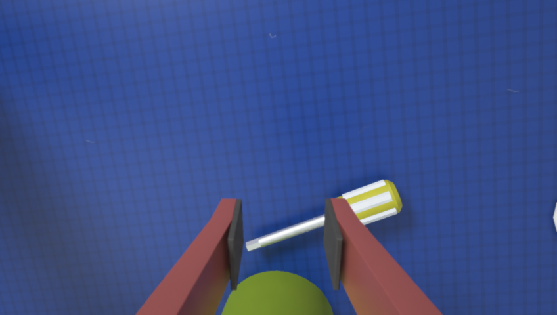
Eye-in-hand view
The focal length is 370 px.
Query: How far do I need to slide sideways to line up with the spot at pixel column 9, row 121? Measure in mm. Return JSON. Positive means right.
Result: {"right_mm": -193}
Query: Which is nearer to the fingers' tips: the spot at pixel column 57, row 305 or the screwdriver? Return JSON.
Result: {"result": "screwdriver"}
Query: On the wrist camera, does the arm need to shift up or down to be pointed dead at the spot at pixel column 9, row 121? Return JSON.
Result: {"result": "up"}
